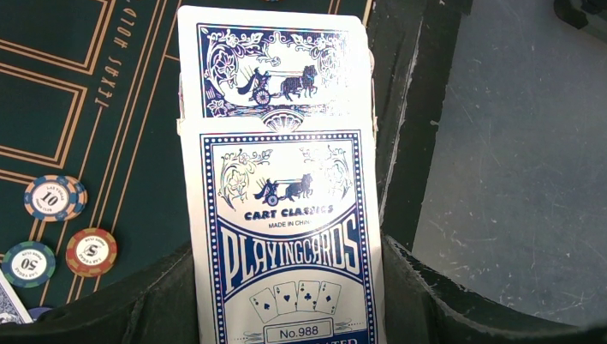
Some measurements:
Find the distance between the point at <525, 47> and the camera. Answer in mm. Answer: 467 millimetres
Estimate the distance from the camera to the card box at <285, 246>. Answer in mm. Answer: 119 millimetres
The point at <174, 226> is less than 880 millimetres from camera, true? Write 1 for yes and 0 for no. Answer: 1
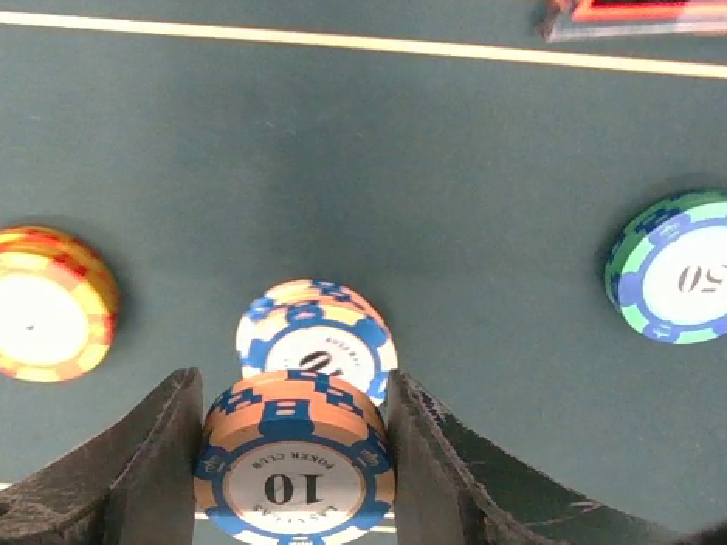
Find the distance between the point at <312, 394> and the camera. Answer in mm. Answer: 127 millimetres
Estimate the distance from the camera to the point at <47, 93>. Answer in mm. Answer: 151 millimetres
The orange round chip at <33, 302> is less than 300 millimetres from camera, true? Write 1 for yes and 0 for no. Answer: 1
